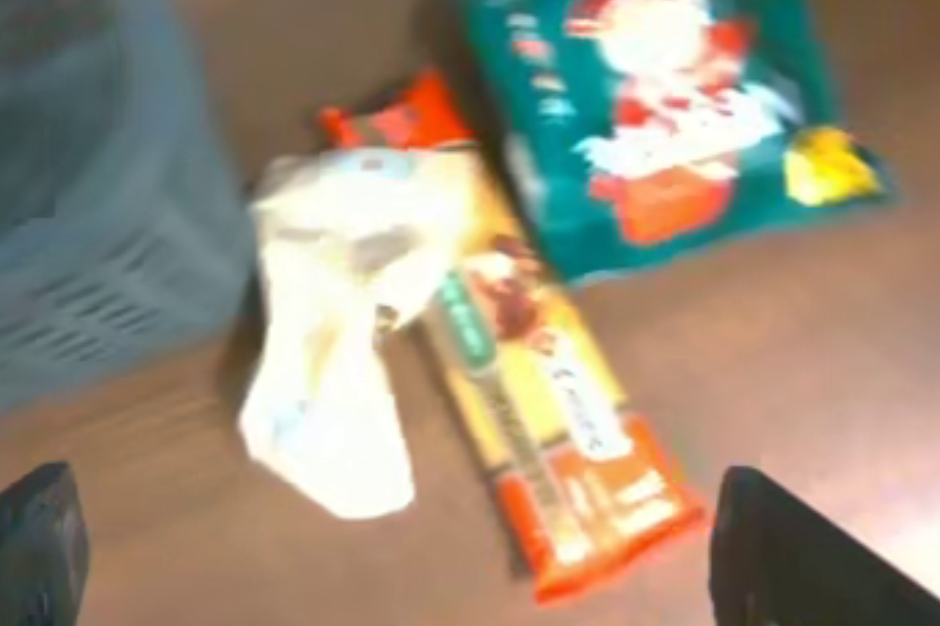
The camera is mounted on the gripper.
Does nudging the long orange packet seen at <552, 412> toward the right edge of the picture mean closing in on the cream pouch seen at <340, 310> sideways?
no
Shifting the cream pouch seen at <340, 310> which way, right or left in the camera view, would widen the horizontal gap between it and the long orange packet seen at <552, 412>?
left
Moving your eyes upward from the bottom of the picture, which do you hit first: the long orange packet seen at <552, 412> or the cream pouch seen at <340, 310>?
the long orange packet
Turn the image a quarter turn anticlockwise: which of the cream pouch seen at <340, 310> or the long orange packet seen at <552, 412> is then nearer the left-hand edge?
the cream pouch
